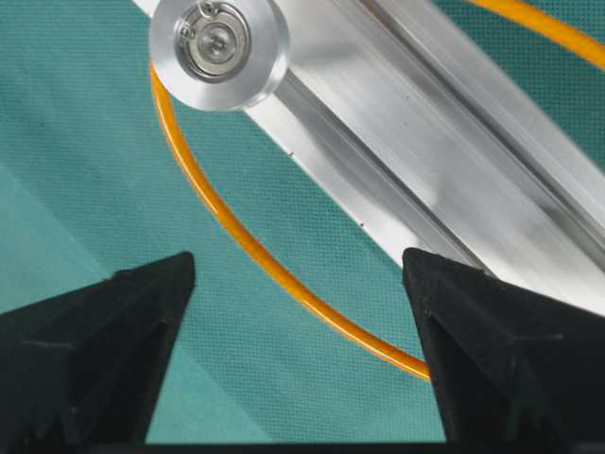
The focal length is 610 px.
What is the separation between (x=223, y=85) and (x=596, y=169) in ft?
0.36

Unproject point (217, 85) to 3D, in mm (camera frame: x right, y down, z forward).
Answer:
(-19, -36, 146)

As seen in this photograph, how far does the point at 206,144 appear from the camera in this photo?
22.4cm

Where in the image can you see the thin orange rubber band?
(241, 237)

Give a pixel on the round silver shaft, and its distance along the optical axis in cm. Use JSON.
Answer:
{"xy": [218, 40], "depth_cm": 14.3}

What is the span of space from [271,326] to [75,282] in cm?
8.3

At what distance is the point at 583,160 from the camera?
0.577 ft

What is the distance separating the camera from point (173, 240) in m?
0.23

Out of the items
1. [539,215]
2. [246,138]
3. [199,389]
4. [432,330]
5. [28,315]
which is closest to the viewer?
[28,315]

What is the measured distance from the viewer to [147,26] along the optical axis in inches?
8.35

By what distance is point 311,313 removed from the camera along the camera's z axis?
0.23m

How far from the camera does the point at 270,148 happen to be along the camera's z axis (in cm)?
22.0

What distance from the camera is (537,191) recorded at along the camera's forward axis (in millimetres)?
180

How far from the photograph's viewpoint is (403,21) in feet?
0.55

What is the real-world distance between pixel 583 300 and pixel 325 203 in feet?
0.29

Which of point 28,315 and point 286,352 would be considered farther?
point 286,352

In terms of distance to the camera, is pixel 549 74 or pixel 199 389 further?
pixel 199 389

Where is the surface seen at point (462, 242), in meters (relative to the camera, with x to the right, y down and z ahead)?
(0.050, 0.002, 0.188)

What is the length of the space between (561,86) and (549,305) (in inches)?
4.94
